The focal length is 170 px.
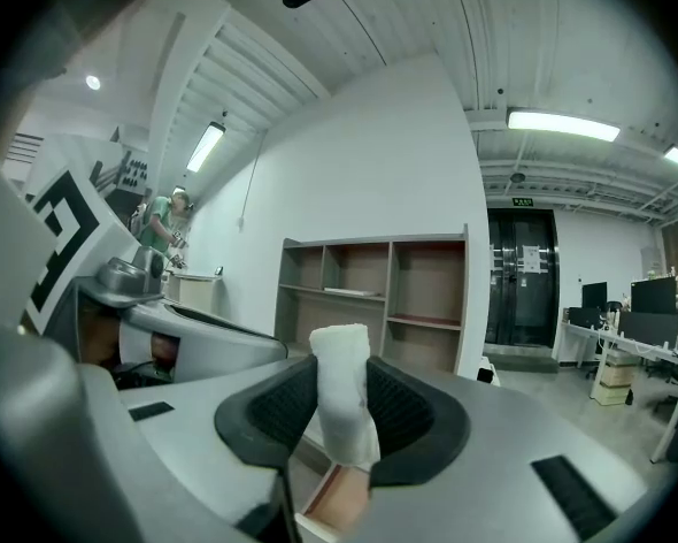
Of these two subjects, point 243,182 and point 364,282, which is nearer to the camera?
point 364,282

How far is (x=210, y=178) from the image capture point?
2.595m

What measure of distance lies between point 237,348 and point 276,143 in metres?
2.005

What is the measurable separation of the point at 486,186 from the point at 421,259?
2879mm

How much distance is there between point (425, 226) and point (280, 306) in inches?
32.74

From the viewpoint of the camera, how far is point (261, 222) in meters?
1.356

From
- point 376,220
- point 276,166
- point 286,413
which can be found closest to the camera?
point 286,413

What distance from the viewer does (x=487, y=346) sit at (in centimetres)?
230.0

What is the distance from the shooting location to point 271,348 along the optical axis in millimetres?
106

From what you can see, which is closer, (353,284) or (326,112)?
(353,284)

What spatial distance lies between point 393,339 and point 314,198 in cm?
90.8

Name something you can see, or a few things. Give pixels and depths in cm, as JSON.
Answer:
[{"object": "small white cylinder", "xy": [343, 402], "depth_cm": 9.4}]

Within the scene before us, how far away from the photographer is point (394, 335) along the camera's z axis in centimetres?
67.3

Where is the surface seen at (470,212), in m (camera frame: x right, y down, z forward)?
(0.510, -0.231, 0.557)

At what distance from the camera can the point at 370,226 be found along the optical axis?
0.797 meters

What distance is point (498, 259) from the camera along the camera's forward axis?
2411mm

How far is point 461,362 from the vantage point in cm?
51.5

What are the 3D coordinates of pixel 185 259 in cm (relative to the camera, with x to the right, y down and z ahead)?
(-349.7, -27.4, 322.5)
